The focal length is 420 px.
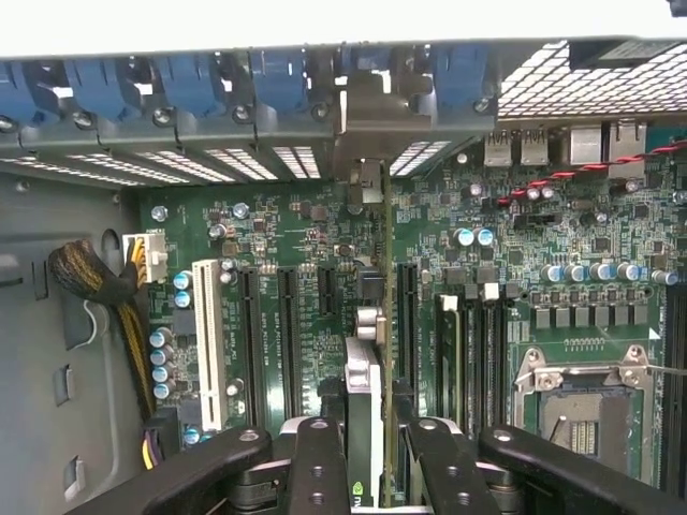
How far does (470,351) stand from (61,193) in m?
0.202

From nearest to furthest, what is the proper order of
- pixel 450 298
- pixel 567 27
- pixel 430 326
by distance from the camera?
1. pixel 567 27
2. pixel 450 298
3. pixel 430 326

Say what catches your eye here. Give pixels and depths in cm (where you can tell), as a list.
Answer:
- bare processor socket [584, 403]: 22.6 cm
- gpu [363, 396]

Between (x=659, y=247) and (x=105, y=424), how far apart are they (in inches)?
11.42

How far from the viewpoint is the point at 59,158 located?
0.122 meters

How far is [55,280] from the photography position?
6.35 inches

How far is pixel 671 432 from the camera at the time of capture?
0.229 metres

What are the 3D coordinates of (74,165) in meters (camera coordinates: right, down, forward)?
(-0.086, -0.031, 0.134)

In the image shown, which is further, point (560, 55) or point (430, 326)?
point (430, 326)

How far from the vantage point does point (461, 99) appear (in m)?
0.100

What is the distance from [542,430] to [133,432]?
21.6 cm

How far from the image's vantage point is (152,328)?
0.220m

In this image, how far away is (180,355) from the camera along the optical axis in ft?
0.727

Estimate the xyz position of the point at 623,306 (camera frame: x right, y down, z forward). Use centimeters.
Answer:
(14.7, 2.3, 21.8)

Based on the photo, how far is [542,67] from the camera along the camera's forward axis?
12.3cm

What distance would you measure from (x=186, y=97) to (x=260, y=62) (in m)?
0.019

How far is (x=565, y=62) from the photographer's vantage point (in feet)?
0.396

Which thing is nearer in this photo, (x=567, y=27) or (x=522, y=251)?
(x=567, y=27)
